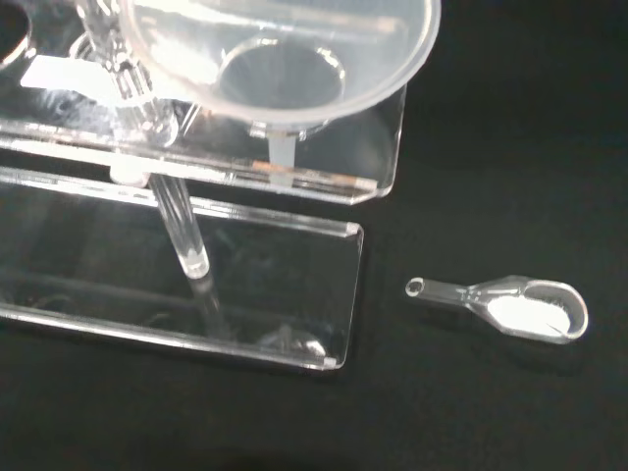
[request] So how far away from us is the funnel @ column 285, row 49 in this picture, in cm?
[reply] I'd say 20.7 centimetres.
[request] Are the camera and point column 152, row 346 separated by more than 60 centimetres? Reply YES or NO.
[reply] NO
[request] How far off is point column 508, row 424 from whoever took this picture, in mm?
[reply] It's about 338 millimetres away.
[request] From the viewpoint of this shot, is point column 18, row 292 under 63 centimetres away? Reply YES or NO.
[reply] YES
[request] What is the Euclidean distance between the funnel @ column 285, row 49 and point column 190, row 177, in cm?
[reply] That's roughly 5.5 centimetres.
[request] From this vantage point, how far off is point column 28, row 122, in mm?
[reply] Depth: 197 millimetres.
